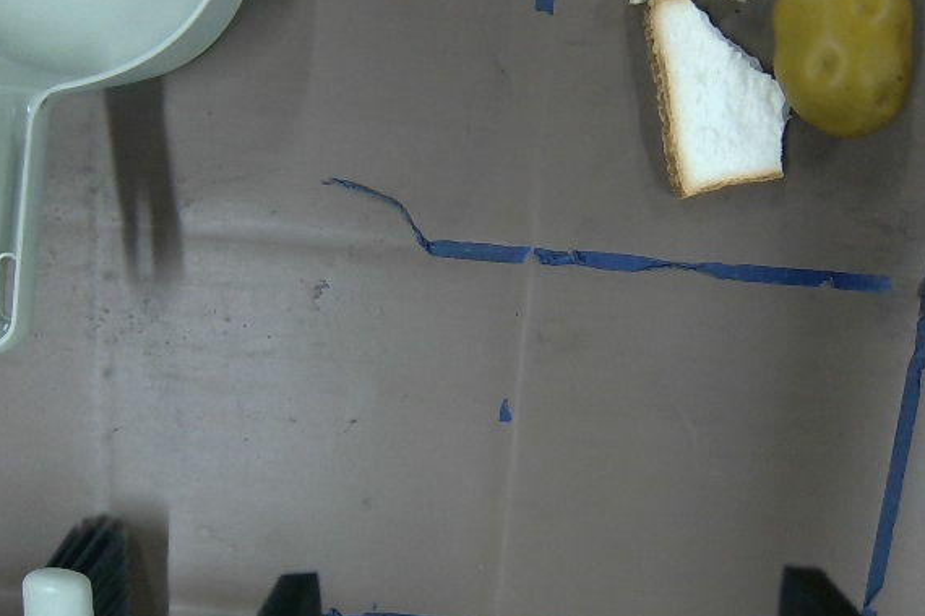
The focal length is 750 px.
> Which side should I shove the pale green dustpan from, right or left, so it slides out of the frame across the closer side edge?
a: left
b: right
b
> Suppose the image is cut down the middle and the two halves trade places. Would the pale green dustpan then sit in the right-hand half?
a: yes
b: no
a
